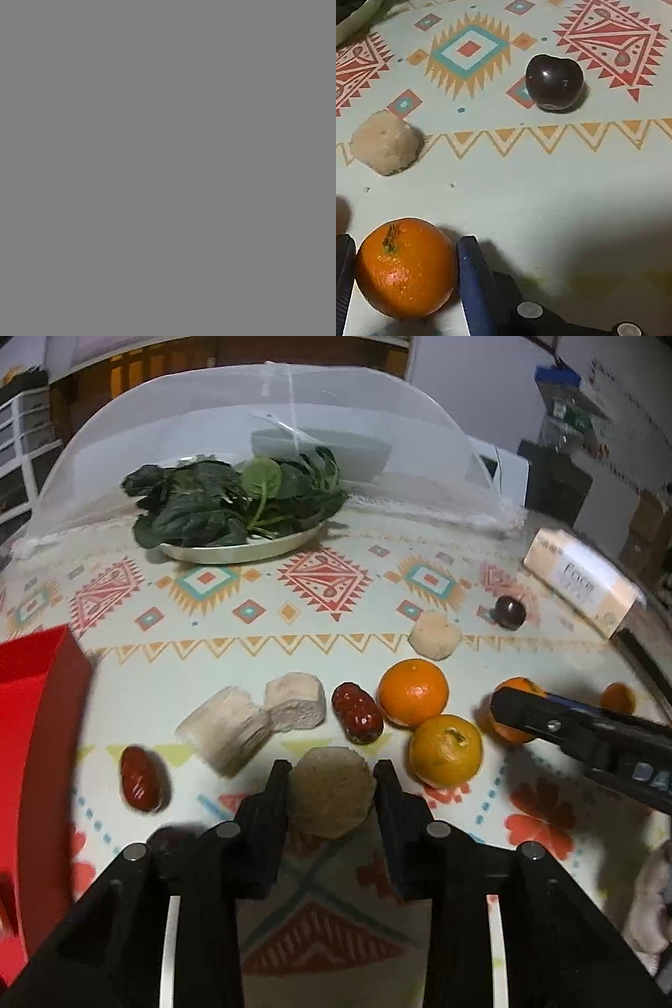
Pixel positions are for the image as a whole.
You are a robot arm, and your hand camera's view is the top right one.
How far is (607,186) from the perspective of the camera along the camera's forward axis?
140mm

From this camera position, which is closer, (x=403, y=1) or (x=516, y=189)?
(x=516, y=189)

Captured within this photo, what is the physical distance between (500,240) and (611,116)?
8.0cm

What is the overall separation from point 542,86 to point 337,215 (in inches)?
4.59

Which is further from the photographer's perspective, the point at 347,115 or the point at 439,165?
the point at 347,115

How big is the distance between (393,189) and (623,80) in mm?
132

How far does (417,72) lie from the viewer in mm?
204

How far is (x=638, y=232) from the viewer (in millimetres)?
127

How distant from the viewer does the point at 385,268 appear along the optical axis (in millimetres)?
98

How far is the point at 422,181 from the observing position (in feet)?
0.512

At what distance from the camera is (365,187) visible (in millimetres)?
158

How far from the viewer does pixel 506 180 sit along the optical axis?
150 millimetres

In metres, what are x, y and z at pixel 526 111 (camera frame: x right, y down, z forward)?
(0.012, -0.028, 0.170)

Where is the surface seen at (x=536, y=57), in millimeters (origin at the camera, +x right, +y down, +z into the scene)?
(18, -52, 159)

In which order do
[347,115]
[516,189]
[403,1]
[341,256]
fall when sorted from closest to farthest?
[341,256] → [516,189] → [347,115] → [403,1]

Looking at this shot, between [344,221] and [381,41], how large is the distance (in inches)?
6.01

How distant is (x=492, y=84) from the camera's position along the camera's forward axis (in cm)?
18.6
